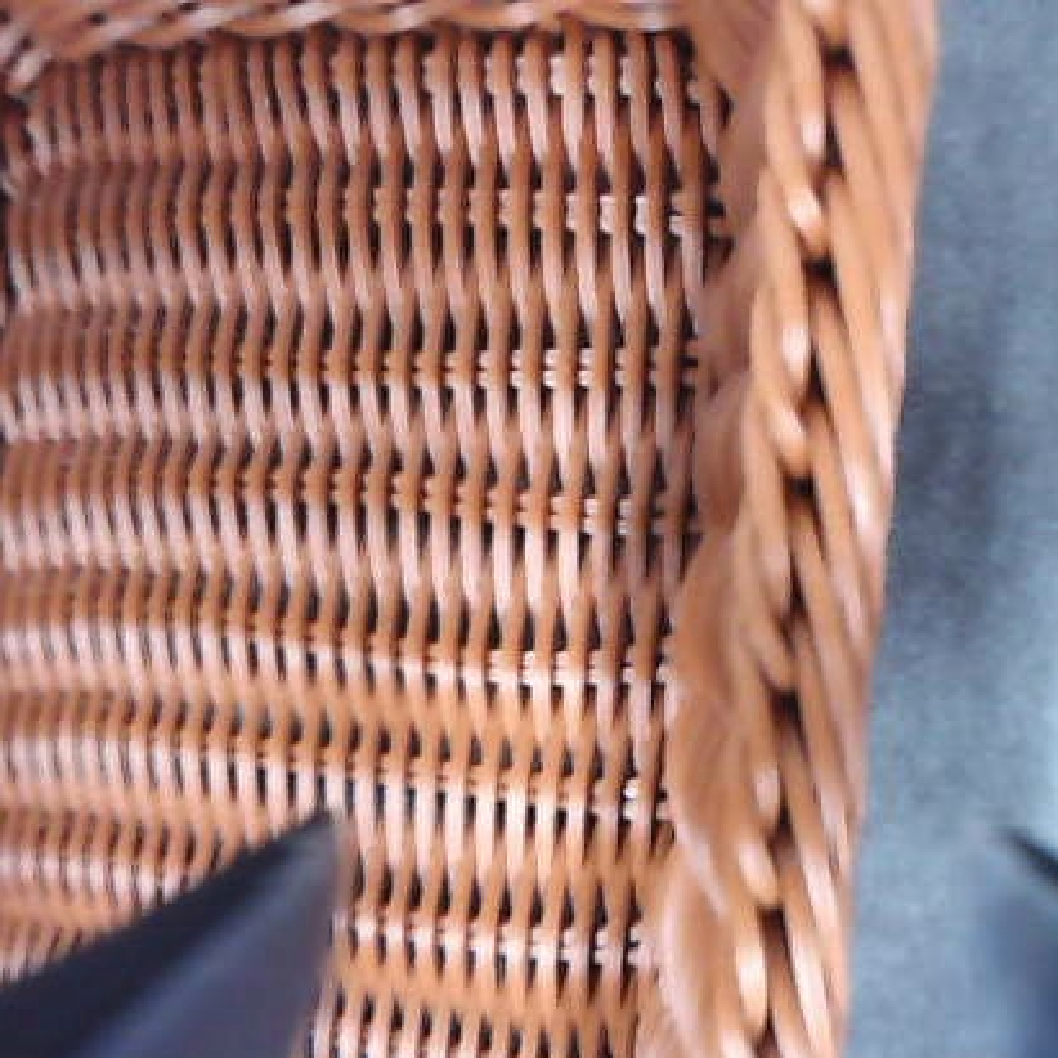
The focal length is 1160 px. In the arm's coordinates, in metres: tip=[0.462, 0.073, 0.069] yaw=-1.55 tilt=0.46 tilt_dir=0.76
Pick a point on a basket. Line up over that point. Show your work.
Basket: pixel (366, 397)
Spot straight below the gripper: (692, 827)
Error right in the picture ≈ -0.065 m
Error up in the picture ≈ 0.058 m
Picture right, in the arm's axes = (cos(yaw), sin(yaw)) = (cos(-1.55), sin(-1.55)) = (0.021, -1.000)
Picture up, in the arm's axes = (-sin(yaw), cos(yaw)) = (1.000, 0.021)
Move = error right × picture right + error up × picture up = -0.065 × (0.021, -1.000) + 0.058 × (1.000, 0.021) = (0.057, 0.066) m
Target = tip + move = (0.462, 0.073) + (0.057, 0.066) = (0.519, 0.139) m
Length of the move = √(0.057² + 0.066²) = 0.087 m
Lined up before the move (within 0.02 m)? 0.087 ≥ 0.02, so no
